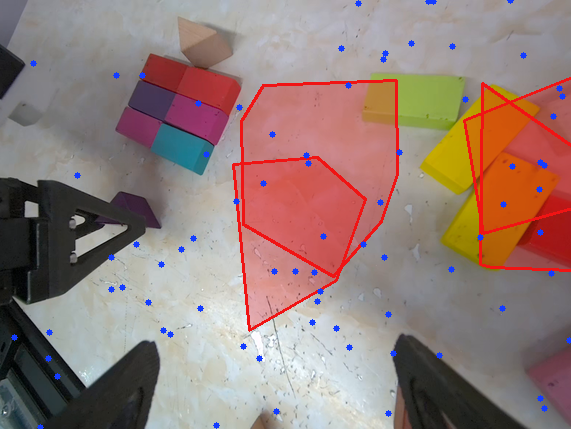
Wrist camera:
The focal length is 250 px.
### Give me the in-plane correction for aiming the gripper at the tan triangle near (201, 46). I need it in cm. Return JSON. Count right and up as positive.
{"right_cm": -7.2, "up_cm": 11.4}

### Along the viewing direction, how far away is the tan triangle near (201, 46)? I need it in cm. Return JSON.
{"value_cm": 23.5}

